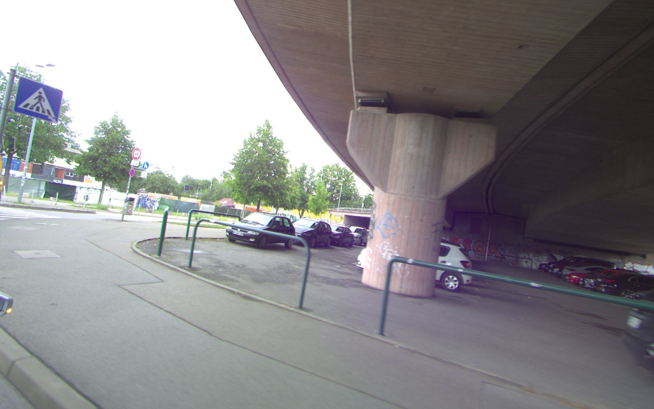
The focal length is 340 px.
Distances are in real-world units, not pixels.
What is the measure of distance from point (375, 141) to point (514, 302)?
23.0 ft

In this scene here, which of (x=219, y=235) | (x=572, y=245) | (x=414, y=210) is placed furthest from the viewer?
(x=572, y=245)

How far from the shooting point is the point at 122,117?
1490 inches

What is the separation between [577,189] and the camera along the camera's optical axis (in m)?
18.8

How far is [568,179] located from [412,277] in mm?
17430

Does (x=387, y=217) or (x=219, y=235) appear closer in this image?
(x=387, y=217)

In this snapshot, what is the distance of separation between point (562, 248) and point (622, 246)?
6.92m

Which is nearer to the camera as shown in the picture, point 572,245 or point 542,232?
point 542,232

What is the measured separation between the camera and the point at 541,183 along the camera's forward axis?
23.0 meters

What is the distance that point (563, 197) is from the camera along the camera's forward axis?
67.8 ft

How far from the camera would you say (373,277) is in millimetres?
8840

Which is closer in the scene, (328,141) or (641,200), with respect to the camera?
(641,200)

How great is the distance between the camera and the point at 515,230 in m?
39.3

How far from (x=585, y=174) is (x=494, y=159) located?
13536 mm

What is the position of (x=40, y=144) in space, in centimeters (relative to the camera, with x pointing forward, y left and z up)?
(3141, 2695, 622)

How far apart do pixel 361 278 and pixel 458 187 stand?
3.92 metres

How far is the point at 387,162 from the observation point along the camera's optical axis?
8863mm

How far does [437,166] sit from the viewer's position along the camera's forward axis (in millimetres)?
8557

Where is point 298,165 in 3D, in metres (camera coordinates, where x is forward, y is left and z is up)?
(70.91, 6.26, 9.73)

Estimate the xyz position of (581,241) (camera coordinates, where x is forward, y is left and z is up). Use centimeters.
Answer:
(3253, -2451, -256)

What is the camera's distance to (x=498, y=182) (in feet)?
84.0

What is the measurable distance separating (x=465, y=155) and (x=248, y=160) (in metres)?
23.1

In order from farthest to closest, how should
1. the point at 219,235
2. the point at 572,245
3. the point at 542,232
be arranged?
the point at 572,245
the point at 542,232
the point at 219,235
